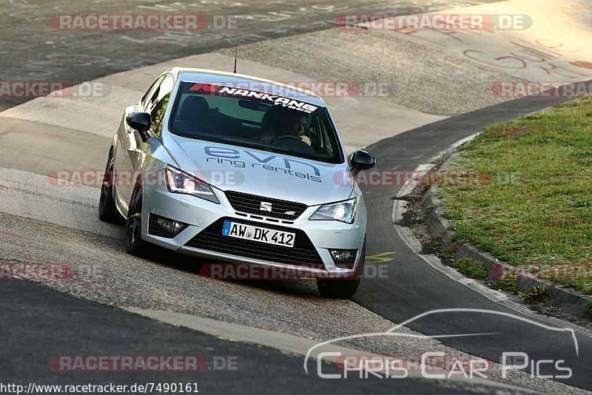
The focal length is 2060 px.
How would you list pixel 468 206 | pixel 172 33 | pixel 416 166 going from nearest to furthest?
pixel 468 206
pixel 416 166
pixel 172 33

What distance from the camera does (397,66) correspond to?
5134cm

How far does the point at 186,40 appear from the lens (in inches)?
2068

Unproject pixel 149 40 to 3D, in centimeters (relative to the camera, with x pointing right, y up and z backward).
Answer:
(-367, 395, -5178)

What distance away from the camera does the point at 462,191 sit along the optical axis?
93.0 feet

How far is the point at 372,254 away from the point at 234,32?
32.9 m

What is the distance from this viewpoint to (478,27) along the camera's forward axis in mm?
63187

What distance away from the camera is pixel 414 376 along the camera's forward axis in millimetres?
12328

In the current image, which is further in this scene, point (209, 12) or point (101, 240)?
point (209, 12)

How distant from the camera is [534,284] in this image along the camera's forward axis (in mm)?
20078

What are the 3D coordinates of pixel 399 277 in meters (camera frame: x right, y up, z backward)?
(1.06, -0.81, -20.92)

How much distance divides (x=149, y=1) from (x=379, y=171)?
3212cm

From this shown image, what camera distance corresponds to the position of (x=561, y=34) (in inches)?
2532

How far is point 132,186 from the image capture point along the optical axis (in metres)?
18.7

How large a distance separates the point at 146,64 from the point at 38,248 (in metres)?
29.2

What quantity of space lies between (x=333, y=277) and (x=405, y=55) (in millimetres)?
36788

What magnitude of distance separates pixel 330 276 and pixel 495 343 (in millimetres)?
1769

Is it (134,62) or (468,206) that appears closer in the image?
(468,206)

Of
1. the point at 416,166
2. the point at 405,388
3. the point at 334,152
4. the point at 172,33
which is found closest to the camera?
the point at 405,388

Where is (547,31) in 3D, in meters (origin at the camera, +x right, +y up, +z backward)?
(7.85, 5.19, -64.37)

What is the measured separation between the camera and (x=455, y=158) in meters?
33.5

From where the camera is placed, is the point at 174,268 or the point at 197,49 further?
the point at 197,49

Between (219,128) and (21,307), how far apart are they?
6.51 meters
